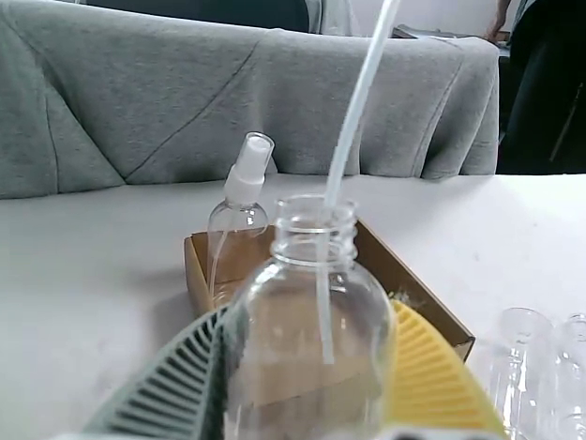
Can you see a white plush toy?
No
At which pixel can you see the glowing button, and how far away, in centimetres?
I don't see the glowing button anywhere in the frame.
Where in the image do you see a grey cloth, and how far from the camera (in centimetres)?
(x=133, y=98), 39.0 centimeters
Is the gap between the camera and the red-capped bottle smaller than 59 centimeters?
I don't see the red-capped bottle anywhere in the frame.
